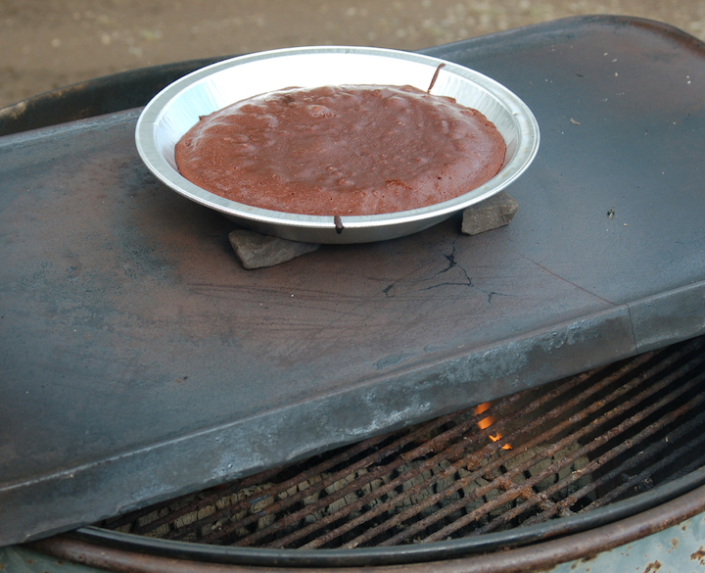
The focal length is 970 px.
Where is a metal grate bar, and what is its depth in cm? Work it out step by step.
Location: (530, 462)
Edges: (383, 545), (685, 351)
Span in the image = sqrt((685 - 383)**2 + (545 - 351)**2) = 359 px
True span ~ 18.5 cm
Depth = focal length * true span / span in the image = 970 * 18.5 / 359 = 50.0 cm
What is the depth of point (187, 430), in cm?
43.6
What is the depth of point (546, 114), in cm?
63.9
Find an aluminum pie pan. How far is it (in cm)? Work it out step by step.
Location: (329, 72)
Edges: (138, 125), (538, 131)
Span in the image = sqrt((538 - 138)**2 + (131 - 125)**2) = 400 px
True span ~ 23.7 cm
Depth = focal length * true span / span in the image = 970 * 23.7 / 400 = 57.5 cm
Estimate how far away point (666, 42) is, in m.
0.722
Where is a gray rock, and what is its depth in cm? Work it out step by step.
Location: (265, 249)
Edges: (230, 244), (317, 248)
Span in the image = sqrt((317 - 230)**2 + (248 - 244)**2) = 87 px
True span ~ 4.6 cm
Depth = focal length * true span / span in the image = 970 * 4.6 / 87 = 51.3 cm
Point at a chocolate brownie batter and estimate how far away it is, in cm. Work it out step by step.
Location: (343, 150)
Edges: (175, 153), (504, 147)
Span in the image = sqrt((504 - 175)**2 + (153 - 147)**2) = 329 px
True span ~ 17.8 cm
Depth = focal length * true span / span in the image = 970 * 17.8 / 329 = 52.5 cm
